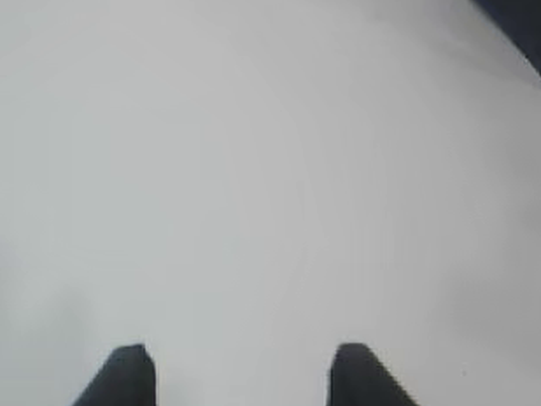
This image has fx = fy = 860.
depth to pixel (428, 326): 38.0cm
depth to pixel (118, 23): 50.8cm
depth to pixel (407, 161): 43.8cm
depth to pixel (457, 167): 43.5cm
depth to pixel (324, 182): 43.0cm
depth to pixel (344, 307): 38.5cm
